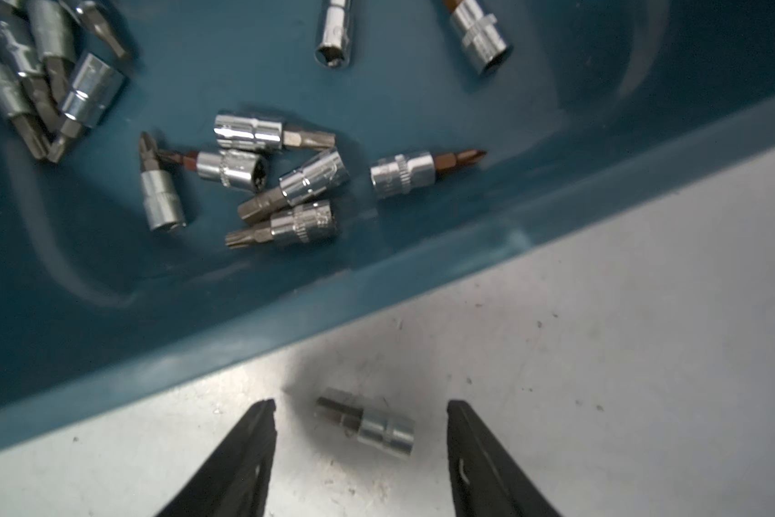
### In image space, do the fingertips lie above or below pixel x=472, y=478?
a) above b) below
a)

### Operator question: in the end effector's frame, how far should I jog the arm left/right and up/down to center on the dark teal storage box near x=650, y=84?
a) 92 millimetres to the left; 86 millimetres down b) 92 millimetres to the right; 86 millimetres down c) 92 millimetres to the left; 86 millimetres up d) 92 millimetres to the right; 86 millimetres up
d)

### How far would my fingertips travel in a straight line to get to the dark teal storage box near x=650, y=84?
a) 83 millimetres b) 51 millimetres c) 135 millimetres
c)

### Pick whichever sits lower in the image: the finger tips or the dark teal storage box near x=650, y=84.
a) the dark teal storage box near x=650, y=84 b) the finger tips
b)

